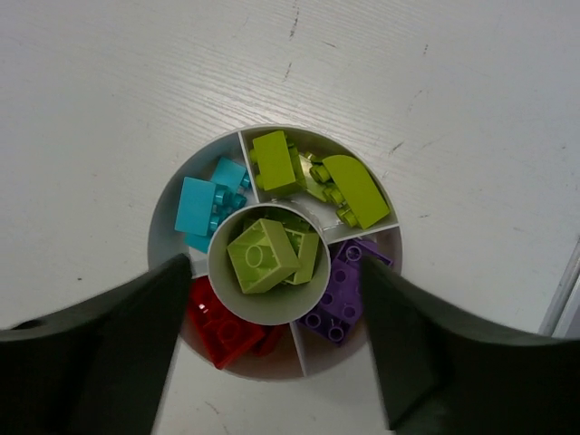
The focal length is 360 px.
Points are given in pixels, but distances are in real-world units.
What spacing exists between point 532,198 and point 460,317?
0.258 meters

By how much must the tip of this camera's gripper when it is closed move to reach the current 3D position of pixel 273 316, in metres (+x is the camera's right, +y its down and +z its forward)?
(-0.002, 0.032, 0.033)

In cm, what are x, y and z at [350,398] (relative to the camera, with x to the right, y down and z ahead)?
(5.2, 15.1, 30.4)

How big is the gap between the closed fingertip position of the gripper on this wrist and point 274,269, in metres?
0.041

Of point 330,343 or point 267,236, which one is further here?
point 330,343

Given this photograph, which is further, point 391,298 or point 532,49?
point 532,49

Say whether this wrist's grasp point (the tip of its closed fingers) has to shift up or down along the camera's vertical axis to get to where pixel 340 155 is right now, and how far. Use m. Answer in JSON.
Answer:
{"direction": "up", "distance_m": 0.054}

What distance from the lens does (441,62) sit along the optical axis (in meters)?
0.279

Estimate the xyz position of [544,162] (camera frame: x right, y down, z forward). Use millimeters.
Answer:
(204, -48, 283)

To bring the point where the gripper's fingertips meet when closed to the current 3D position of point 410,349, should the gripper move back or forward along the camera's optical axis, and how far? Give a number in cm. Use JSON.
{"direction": "back", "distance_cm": 6.0}

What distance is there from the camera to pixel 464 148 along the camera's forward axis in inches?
11.18

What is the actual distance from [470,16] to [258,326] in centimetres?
28.3

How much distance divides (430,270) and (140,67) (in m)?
0.292

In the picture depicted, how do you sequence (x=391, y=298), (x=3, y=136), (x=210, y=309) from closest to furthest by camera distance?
(x=391, y=298) < (x=210, y=309) < (x=3, y=136)

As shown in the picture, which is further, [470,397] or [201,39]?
[201,39]

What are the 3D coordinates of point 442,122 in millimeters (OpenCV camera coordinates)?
(122, -80, 283)

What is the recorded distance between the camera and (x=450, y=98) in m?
0.281

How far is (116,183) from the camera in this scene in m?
0.298

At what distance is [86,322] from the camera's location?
0.256 ft

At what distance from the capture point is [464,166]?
0.285 metres

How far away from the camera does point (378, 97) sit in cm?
28.3

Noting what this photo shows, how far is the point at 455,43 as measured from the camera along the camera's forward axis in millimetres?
278

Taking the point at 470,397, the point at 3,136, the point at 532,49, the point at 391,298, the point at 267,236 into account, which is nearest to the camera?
the point at 470,397

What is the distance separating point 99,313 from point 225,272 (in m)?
0.113

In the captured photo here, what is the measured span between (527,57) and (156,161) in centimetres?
31.0

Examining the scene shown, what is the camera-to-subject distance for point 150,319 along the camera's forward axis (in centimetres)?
10.7

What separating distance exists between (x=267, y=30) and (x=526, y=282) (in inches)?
11.63
